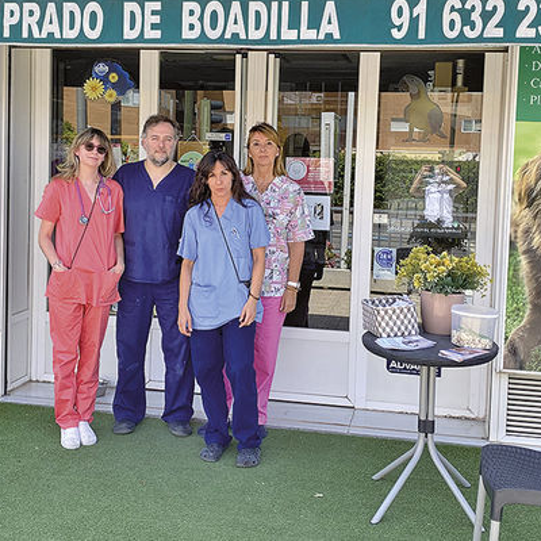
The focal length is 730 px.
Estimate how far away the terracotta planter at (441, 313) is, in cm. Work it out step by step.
Edges: (419, 298), (465, 298)
Real span ~ 24.6 cm
Apparent span = 465 - 419 = 46 px
Distance = focal length * real span / apparent span = 730 * 24.6 / 46 = 390.4 cm
